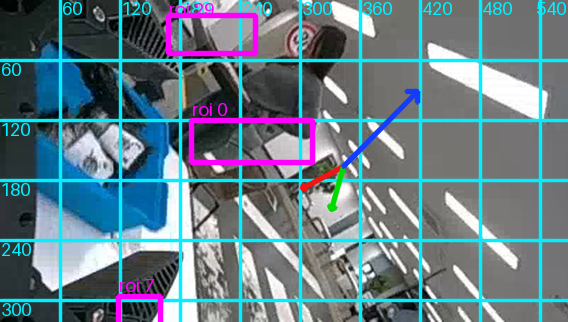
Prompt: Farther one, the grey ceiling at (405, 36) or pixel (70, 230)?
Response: the grey ceiling at (405, 36)

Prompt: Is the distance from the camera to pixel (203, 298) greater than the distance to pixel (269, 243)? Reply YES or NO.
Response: NO

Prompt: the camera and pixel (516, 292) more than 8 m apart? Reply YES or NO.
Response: NO

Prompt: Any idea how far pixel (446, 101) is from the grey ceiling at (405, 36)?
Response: roughly 0.83 m

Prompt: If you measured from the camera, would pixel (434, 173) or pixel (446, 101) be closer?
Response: pixel (446, 101)

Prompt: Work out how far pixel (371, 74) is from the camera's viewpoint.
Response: roughly 4.52 m

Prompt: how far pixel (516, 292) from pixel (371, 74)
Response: roughly 3.41 m

